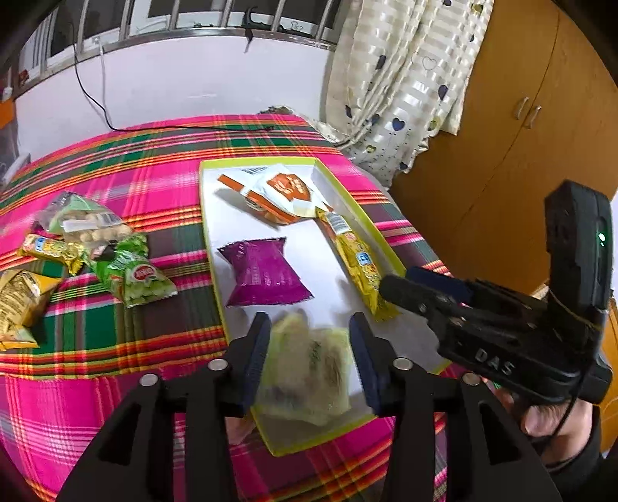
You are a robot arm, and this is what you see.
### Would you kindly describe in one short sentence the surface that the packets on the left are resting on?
They are resting on a table covered with a colourful plaid cloth.

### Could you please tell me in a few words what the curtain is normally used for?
Covering a window

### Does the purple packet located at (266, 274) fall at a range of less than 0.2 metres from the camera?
yes

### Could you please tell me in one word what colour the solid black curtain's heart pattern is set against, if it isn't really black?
White

